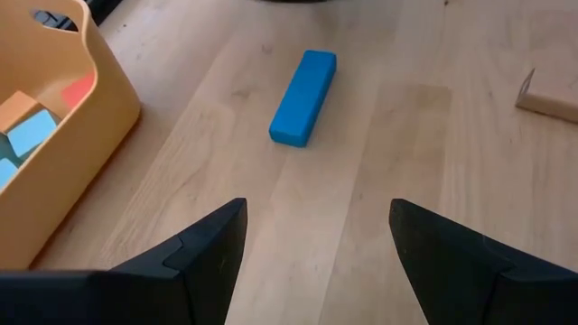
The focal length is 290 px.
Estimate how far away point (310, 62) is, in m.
0.212
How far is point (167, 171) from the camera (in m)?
0.204
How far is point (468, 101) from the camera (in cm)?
19.2
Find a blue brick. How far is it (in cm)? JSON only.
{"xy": [303, 85], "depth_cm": 20.3}
